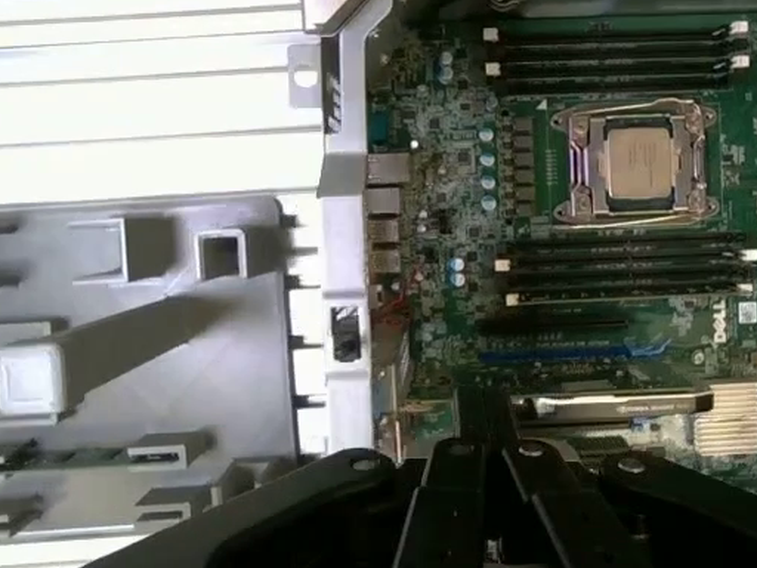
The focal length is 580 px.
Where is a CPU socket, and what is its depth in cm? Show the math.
Pixel: (637, 154)
Endpoints: (569, 165), (704, 160)
Span in pixels = √((704 − 569)² + (165 − 160)²) = 135 px
Actual span ≈ 8.2 cm
Distance from the camera = focal length × actual span ÷ span in pixels = 580 × 8.2 ÷ 135 = 35.2 cm
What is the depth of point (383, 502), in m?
0.097
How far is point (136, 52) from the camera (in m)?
0.378
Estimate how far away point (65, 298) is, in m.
0.371
